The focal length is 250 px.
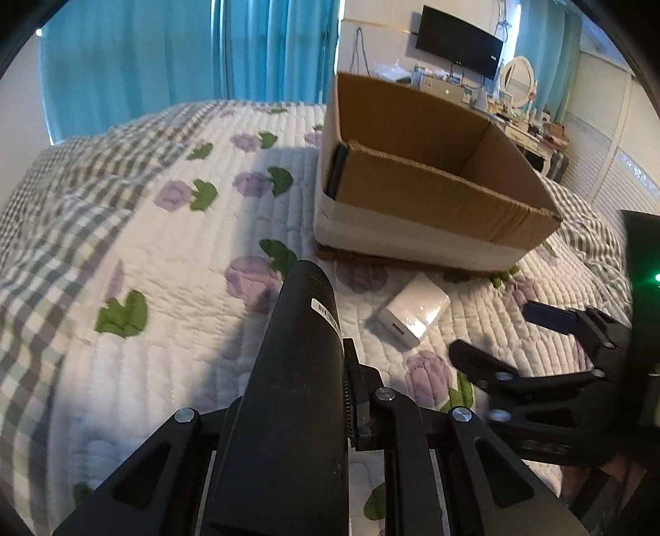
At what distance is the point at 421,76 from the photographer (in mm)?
1119

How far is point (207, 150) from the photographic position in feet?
0.818

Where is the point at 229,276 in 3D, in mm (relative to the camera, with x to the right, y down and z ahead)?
(-62, -4, 167)

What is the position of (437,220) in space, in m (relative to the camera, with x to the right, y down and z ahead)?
(0.080, -0.042, 0.157)

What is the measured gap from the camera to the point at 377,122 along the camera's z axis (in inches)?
10.25

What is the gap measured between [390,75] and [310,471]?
184.6 centimetres

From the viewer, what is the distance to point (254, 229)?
0.200 meters

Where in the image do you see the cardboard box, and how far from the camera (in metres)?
[433,194], 0.139 metres

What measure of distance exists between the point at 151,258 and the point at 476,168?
0.379 meters

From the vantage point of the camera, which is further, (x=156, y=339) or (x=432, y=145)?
(x=432, y=145)

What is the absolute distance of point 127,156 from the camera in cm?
20.6

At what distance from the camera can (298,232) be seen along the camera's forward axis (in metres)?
0.219

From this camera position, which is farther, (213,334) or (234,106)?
(234,106)

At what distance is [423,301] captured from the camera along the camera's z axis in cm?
19.0

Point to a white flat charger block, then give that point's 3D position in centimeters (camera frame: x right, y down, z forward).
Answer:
(415,309), at (7.3, 2.1, 18.5)

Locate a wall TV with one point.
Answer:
(458, 43)

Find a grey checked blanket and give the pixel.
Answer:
(62, 206)

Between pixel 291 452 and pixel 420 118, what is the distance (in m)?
0.339

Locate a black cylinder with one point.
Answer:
(303, 371)

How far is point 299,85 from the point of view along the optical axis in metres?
1.550

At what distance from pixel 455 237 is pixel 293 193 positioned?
0.157 metres

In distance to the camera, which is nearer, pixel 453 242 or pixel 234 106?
pixel 453 242
